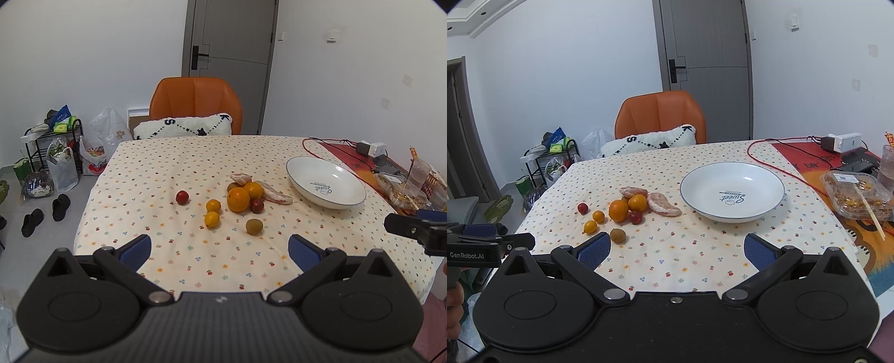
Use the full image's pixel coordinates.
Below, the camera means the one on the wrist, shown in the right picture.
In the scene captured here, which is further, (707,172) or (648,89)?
(648,89)

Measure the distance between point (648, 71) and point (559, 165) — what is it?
49.79 inches

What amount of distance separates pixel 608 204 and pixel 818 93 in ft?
3.890

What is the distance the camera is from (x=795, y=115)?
3.890 ft

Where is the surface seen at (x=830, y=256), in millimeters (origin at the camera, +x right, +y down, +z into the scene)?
(65, 31, 67)

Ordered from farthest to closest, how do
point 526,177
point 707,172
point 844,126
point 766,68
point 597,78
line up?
point 526,177
point 597,78
point 766,68
point 844,126
point 707,172

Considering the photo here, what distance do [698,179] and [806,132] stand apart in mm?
1060

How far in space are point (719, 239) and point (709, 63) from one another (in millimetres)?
1872

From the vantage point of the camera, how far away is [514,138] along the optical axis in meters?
1.934

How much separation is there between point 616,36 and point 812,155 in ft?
6.258

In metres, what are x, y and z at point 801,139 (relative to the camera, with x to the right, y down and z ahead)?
(0.491, -0.176, 0.697)

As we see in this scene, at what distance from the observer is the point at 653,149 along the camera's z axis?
99.7 cm

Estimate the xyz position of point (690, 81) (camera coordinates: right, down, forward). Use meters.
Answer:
(0.135, -0.974, 1.805)

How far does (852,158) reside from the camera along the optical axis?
52.4 centimetres

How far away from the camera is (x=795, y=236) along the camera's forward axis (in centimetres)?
30.4

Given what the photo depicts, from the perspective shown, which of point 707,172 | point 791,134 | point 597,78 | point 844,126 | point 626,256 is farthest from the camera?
point 597,78

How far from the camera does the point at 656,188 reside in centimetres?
49.1

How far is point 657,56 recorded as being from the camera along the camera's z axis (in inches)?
65.95

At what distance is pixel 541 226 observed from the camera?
399 mm

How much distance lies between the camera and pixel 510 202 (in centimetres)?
194.7

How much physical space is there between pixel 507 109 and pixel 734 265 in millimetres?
2742

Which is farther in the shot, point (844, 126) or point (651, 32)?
point (651, 32)
